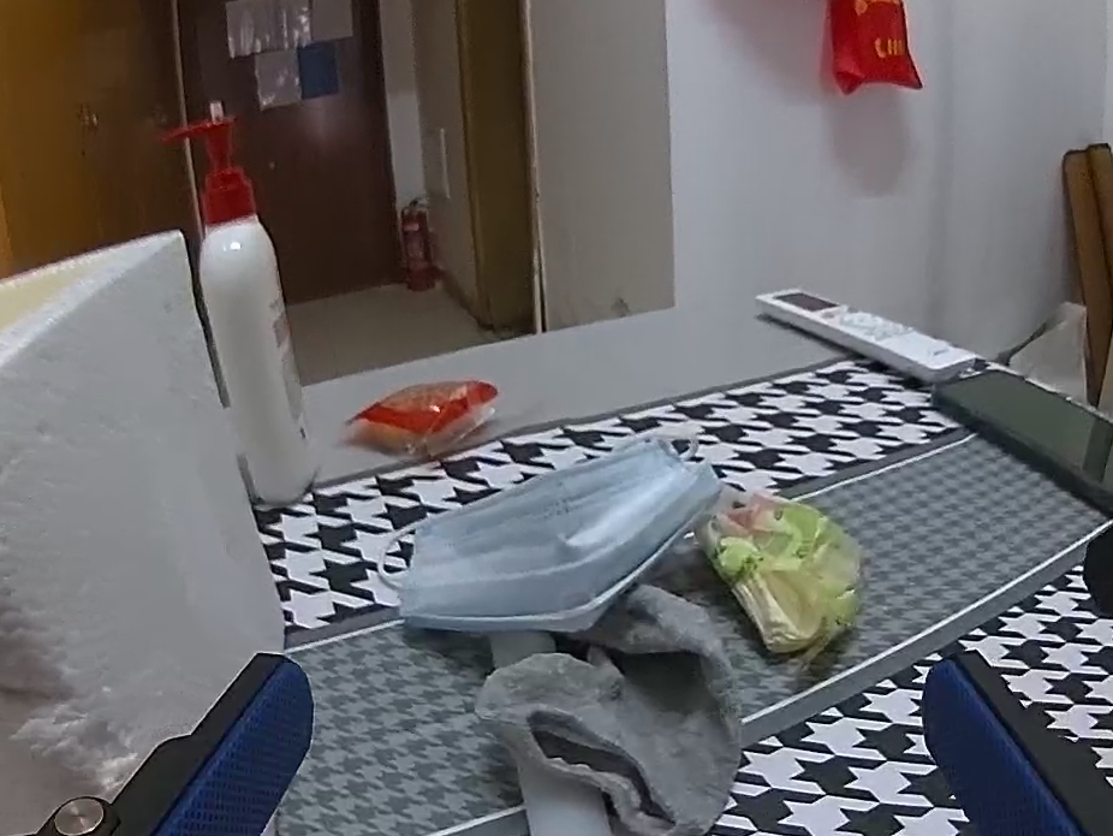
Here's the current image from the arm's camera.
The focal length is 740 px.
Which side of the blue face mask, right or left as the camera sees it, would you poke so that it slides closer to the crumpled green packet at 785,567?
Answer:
Left.
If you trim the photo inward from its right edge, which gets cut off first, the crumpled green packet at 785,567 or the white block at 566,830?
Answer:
The crumpled green packet.
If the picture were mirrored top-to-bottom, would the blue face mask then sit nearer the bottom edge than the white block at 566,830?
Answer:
Yes.
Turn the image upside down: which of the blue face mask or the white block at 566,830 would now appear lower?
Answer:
The blue face mask.
